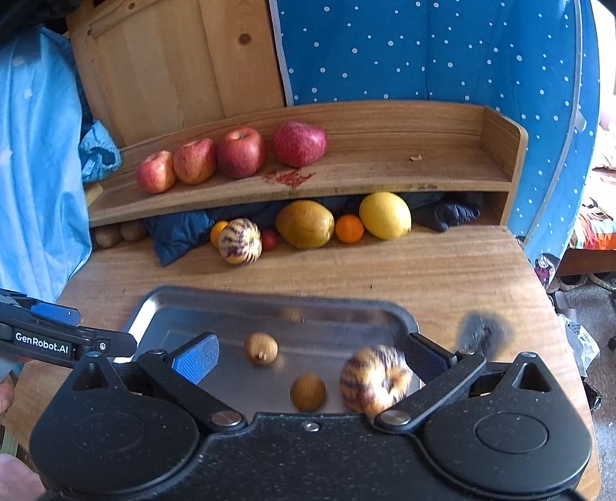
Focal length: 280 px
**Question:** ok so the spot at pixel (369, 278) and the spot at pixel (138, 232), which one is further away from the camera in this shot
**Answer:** the spot at pixel (138, 232)

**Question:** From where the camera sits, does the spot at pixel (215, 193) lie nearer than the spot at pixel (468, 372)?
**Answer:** no

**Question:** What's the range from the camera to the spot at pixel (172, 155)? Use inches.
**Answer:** 14.4 inches

